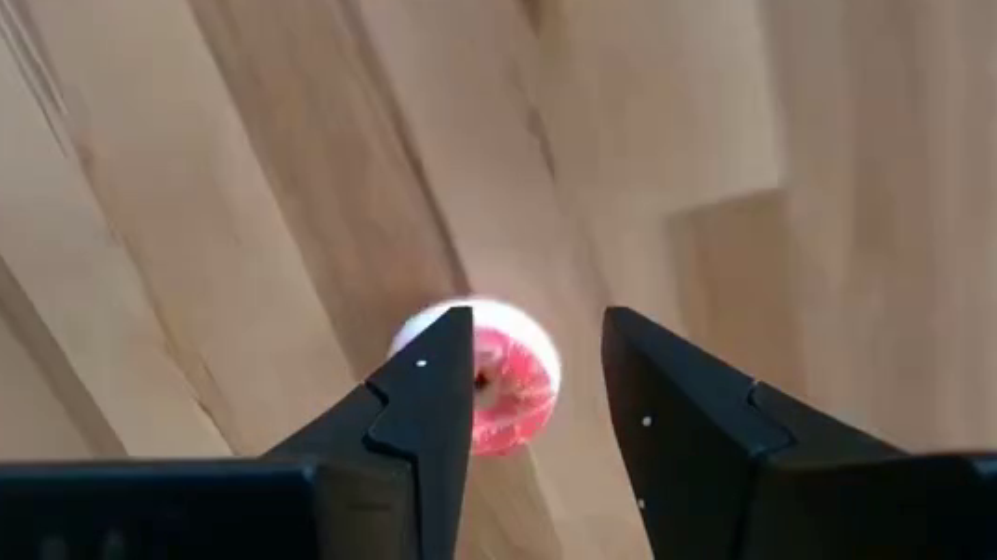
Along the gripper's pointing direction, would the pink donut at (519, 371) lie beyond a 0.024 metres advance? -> Yes
